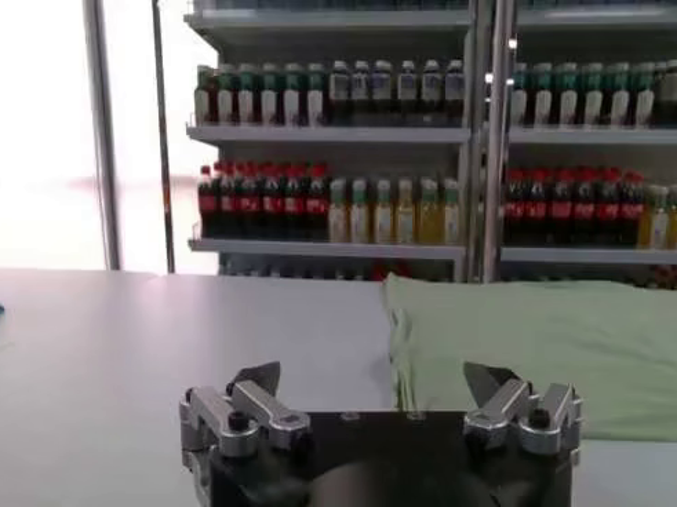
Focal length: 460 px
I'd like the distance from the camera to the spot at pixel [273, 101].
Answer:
4.7ft
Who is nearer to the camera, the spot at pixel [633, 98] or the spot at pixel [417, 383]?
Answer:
The spot at pixel [417, 383]
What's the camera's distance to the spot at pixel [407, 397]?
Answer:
1.2ft
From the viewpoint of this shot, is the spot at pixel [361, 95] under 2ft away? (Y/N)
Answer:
N
